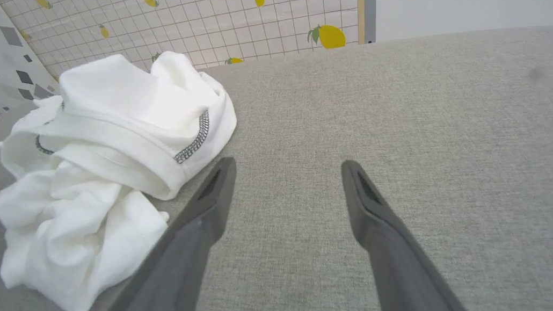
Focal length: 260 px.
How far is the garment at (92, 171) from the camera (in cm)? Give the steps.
Actual size ≈ 22.2 cm
Opposite edges: (9, 287), (178, 53)
Size in the image = √((178 - 9)² + (287 - 53)²) = 289 px
Depth = focal length · actual size / size in the image = 260 · 22.2 / 289 = 20.0 cm
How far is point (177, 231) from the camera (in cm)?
7.1
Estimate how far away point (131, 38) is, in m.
0.937
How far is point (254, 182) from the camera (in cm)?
19.4
